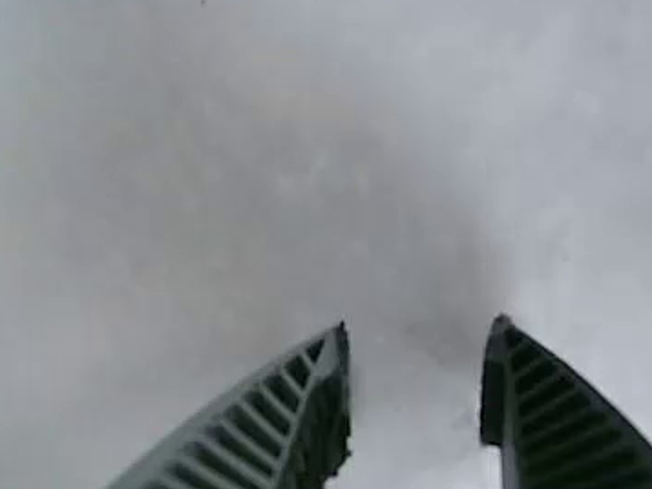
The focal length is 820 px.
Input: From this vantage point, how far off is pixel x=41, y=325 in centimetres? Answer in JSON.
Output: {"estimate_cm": 14.8}
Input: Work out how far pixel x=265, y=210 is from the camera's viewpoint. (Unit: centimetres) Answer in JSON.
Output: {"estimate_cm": 13.9}
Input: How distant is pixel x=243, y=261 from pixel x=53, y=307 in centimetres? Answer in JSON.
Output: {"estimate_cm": 3.4}
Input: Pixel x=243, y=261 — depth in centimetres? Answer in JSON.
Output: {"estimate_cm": 14.1}
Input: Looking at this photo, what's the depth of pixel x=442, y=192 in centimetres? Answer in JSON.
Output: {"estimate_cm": 13.3}
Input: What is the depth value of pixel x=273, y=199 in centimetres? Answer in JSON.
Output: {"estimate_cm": 13.9}
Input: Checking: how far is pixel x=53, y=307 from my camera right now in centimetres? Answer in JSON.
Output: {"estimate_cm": 14.8}
